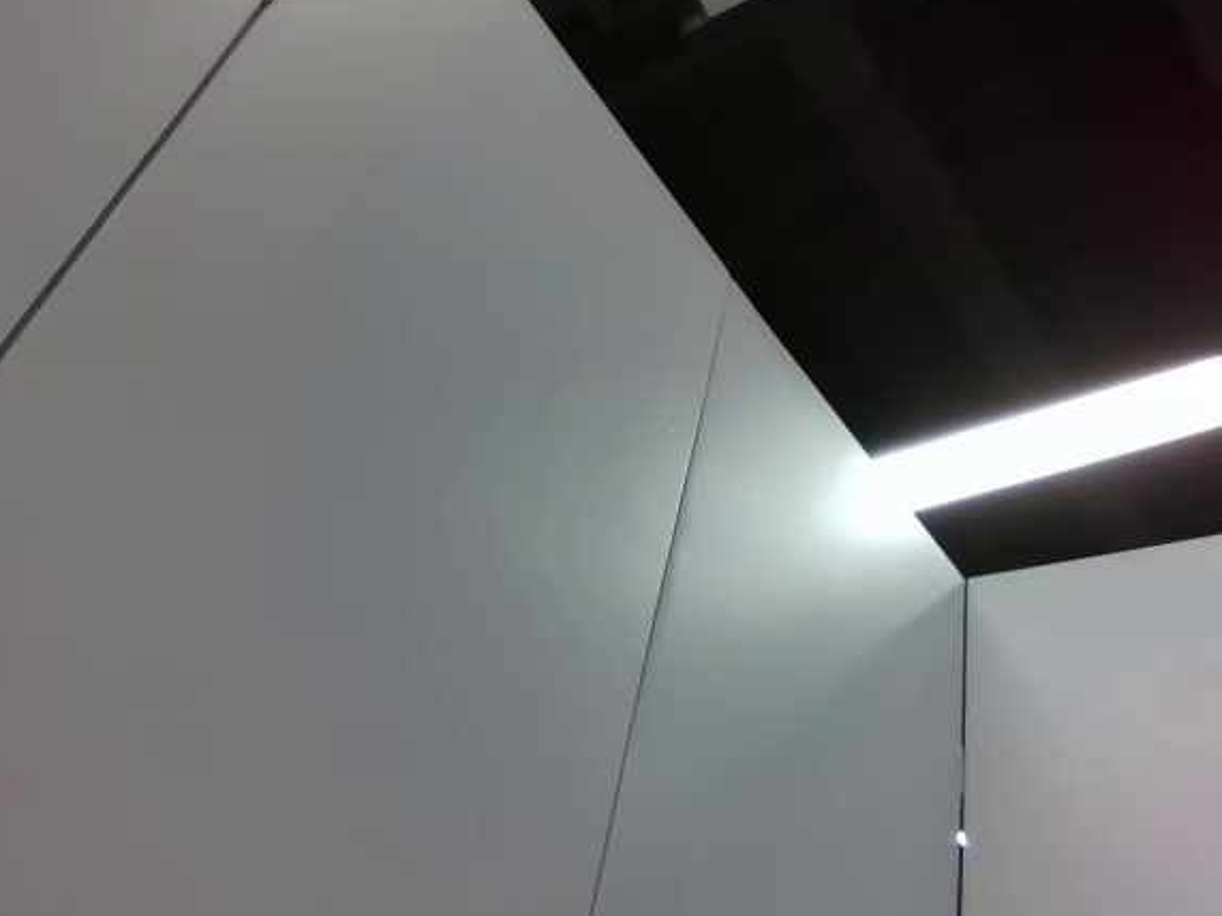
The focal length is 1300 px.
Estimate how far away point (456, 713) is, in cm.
64.5
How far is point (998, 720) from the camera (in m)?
1.137
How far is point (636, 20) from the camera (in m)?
2.446
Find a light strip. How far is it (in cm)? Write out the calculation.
Location: (1073, 435)
Edge pixels: (1047, 406), (1066, 472)
Span in pixels = √((1066 - 1047)² + (472 - 406)²) = 69 px
Actual span ≈ 16.4 cm
Depth = focal length · actual span / span in pixels = 1300 · 16.4 / 69 = 309.0 cm
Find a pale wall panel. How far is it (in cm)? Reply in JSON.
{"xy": [283, 598], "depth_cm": 57.9}
